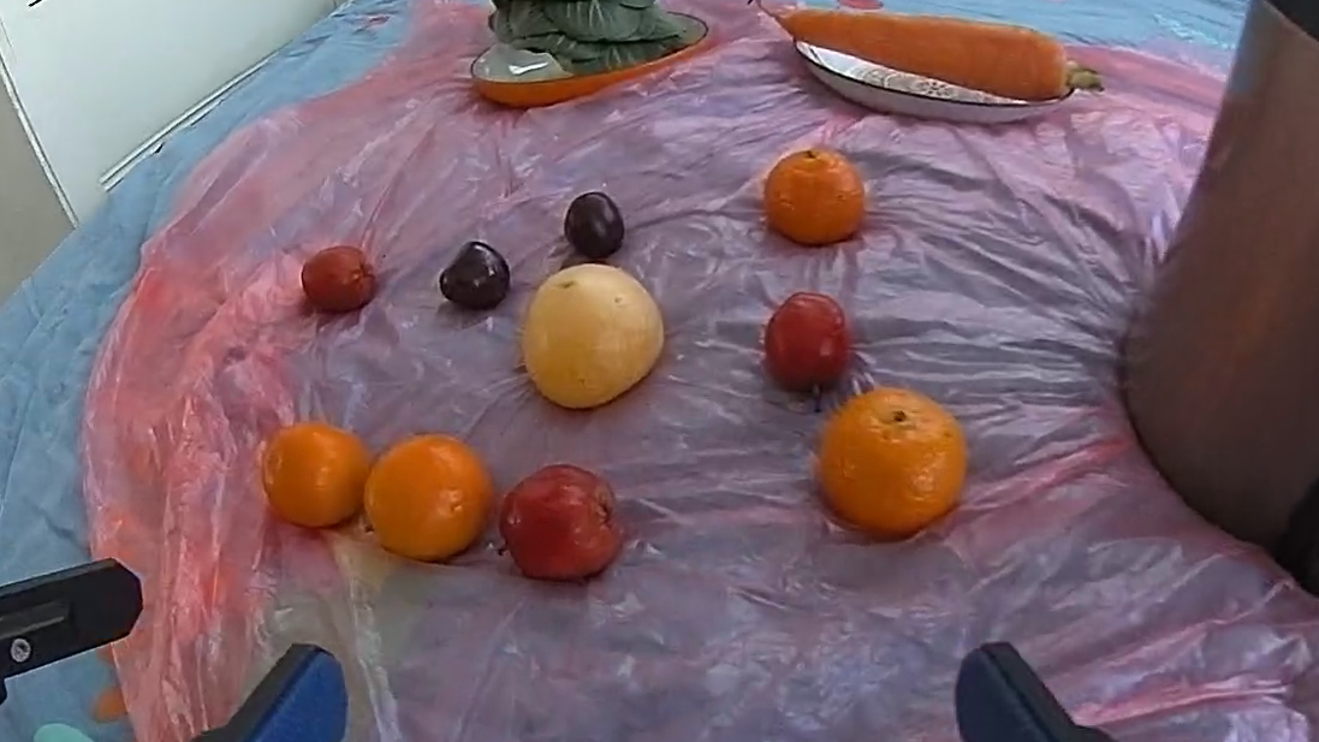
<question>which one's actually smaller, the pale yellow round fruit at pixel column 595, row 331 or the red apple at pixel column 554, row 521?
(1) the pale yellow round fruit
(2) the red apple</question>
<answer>(2)</answer>
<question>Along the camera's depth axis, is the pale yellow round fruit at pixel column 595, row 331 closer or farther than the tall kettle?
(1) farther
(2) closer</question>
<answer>(1)</answer>
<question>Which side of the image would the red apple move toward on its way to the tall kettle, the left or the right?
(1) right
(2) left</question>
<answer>(1)</answer>
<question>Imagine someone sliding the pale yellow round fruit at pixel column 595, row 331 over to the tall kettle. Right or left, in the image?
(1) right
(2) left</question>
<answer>(1)</answer>
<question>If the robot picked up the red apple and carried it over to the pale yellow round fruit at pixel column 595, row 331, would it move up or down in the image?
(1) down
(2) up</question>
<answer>(2)</answer>
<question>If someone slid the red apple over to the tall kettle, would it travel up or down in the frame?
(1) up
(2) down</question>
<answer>(1)</answer>
